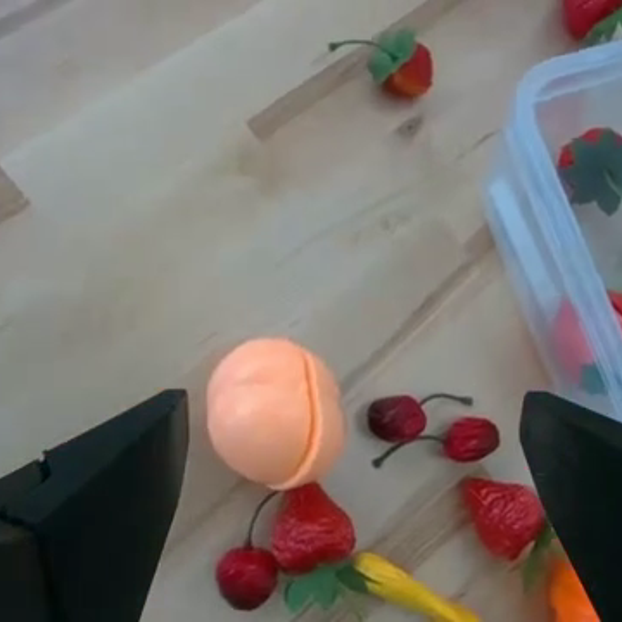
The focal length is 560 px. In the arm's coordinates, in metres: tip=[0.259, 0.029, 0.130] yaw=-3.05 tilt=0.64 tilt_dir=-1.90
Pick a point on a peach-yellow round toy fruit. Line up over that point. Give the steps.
Peach-yellow round toy fruit: at (273, 394)
Spot straight below the gripper: (264, 426)
Error right in the image: about 0.003 m
Error up in the image: about 0.011 m
Image right, in the arm's axes = (cos(yaw), sin(yaw)) = (cos(-3.05), sin(-3.05)) = (-0.996, -0.091)
Image up, in the arm's axes = (-sin(yaw), cos(yaw)) = (0.091, -0.996)
Move = error right * image right + error up * image up = 0.003 * (-0.996, -0.091) + 0.011 * (0.091, -0.996) = (-0.002, -0.011) m
New position = tip + move = (0.259, 0.029) + (-0.002, -0.011) = (0.257, 0.018) m
Distance to move = sqrt((-0.002)^2 + (-0.011)^2) = 0.011 m
Already lined up (within 0.02 m)? 0.011 < 0.02, so yes
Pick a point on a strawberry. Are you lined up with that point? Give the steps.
Strawberry: at (399, 63)
Spot straight below the gripper: (264, 426)
Error right in the image: about 0.067 m
Error up in the image: about 0.169 m
Image right, in the arm's axes = (cos(yaw), sin(yaw)) = (cos(-3.05), sin(-3.05)) = (-0.996, -0.091)
Image up, in the arm's axes = (-sin(yaw), cos(yaw)) = (0.091, -0.996)
Move = error right * image right + error up * image up = 0.067 * (-0.996, -0.091) + 0.169 * (0.091, -0.996) = (-0.051, -0.174) m
New position = tip + move = (0.259, 0.029) + (-0.051, -0.174) = (0.208, -0.145) m
Distance to move = sqrt((-0.051)^2 + (-0.174)^2) = 0.181 m
Lined up (within 0.02 m)? 0.181 >= 0.02, so no
